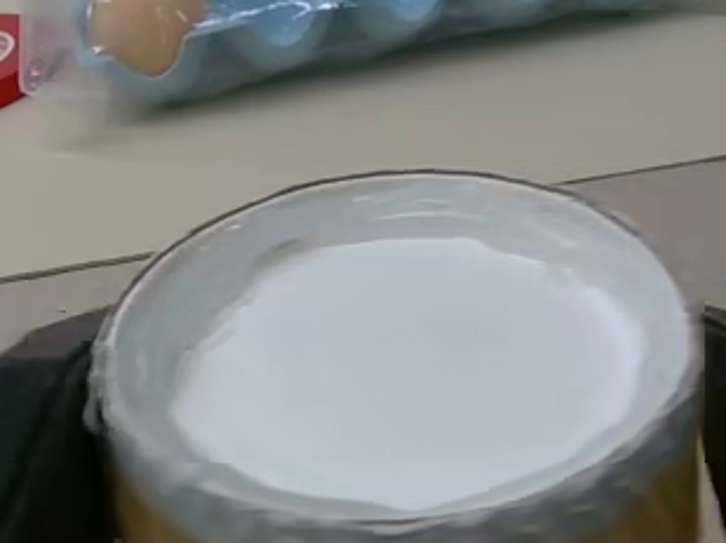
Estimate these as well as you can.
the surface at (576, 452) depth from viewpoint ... 0.071 meters
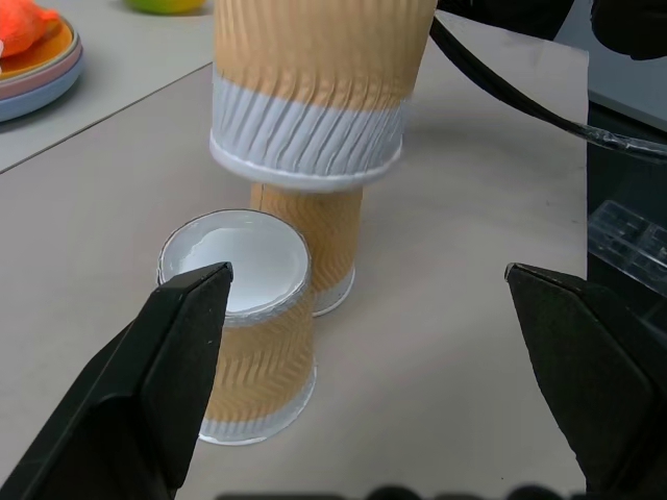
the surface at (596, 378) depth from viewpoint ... 0.070 meters
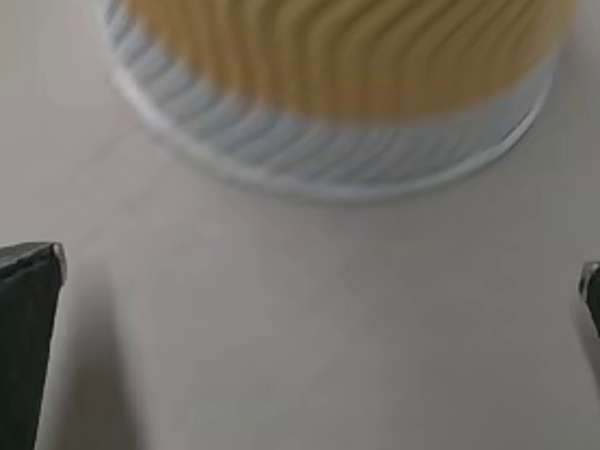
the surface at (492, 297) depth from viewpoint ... 0.117 meters
